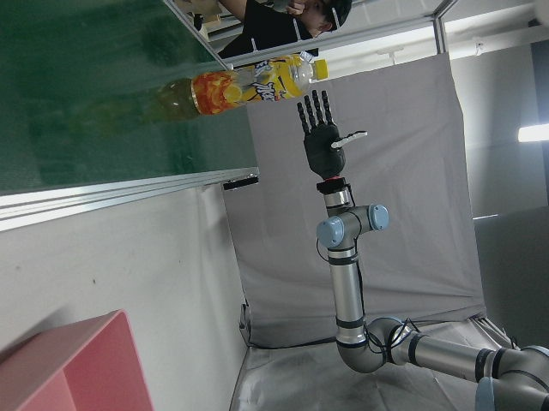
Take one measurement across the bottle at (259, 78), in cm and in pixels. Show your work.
Real size ≈ 5.8 cm
Edge pixels: (256, 63), (263, 99)
Size in the image = √((263 - 256)² + (99 - 63)²) = 37 px
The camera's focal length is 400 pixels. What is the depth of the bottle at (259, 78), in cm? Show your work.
Distance = focal length · real size / size in the image = 400 · 5.8 / 37 = 62.7 cm
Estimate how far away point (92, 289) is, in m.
0.609
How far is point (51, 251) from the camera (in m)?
0.533
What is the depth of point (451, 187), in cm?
148.4
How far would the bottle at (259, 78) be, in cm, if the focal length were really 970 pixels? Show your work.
Distance = focal length · real size / size in the image = 970 · 5.8 / 37 = 152.1 cm
